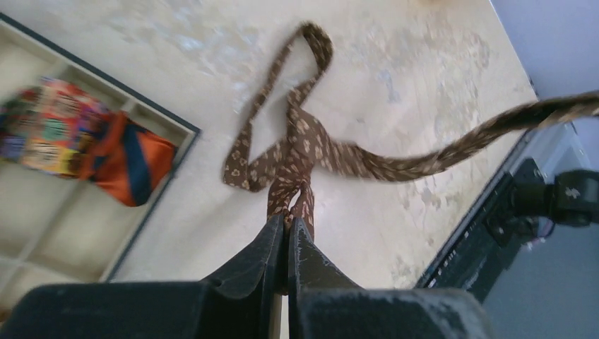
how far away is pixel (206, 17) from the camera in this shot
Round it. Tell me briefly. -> In this image, the depth of pixel (206, 17) is roughly 0.36 m.
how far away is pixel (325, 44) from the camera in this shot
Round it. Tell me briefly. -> In this image, the depth of pixel (325, 44) is roughly 0.40 m.
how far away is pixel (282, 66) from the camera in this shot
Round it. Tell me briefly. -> In this image, the depth of pixel (282, 66) is roughly 0.40 m.
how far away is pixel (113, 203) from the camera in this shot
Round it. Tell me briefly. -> In this image, the depth of pixel (113, 203) is roughly 0.30 m.
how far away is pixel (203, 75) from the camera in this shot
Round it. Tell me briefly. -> In this image, the depth of pixel (203, 75) is roughly 0.36 m.
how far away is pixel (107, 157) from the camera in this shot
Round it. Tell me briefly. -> In this image, the depth of pixel (107, 157) is roughly 0.24 m.
